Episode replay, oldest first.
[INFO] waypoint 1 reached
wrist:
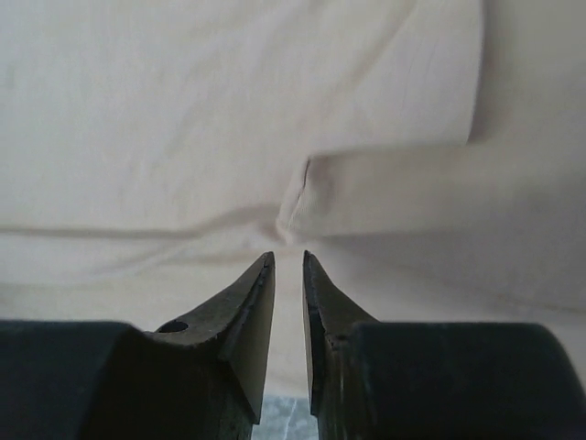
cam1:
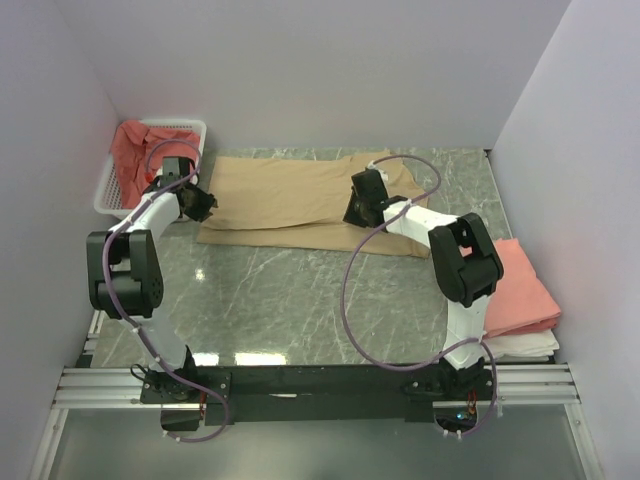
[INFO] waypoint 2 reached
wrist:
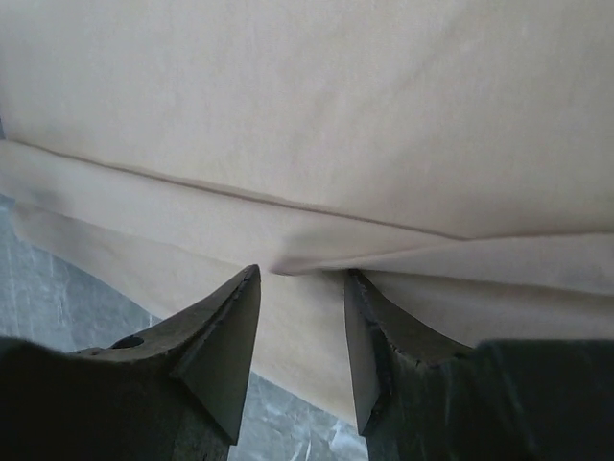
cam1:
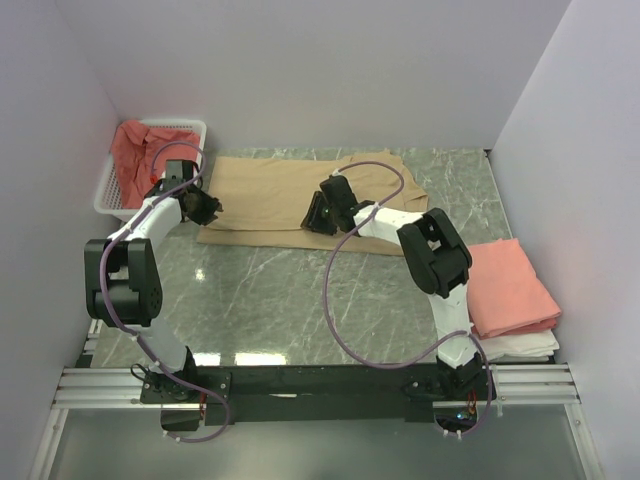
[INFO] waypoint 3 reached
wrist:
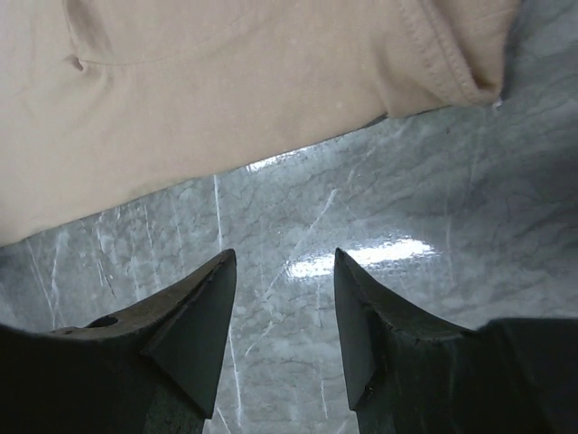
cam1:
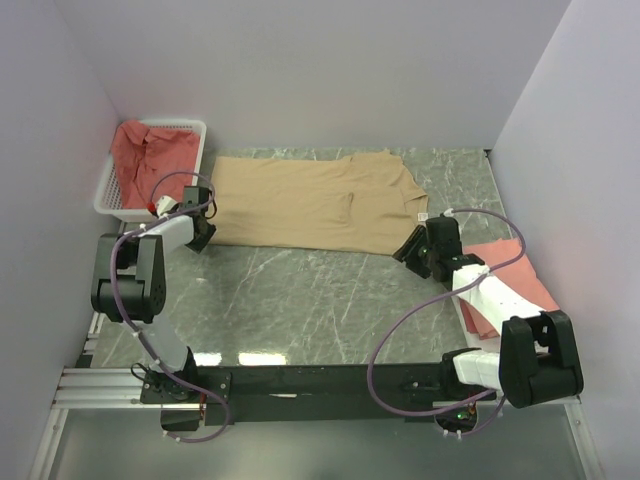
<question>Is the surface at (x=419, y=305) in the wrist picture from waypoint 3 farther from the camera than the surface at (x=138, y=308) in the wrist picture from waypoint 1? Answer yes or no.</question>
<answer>no</answer>
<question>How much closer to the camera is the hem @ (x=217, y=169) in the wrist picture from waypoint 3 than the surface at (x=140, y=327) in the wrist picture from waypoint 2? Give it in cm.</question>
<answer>4.3</answer>
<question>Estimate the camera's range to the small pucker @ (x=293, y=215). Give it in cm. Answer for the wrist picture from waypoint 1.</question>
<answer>17.1</answer>
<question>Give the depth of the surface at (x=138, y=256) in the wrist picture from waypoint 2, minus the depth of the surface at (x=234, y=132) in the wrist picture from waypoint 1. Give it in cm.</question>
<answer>5.2</answer>
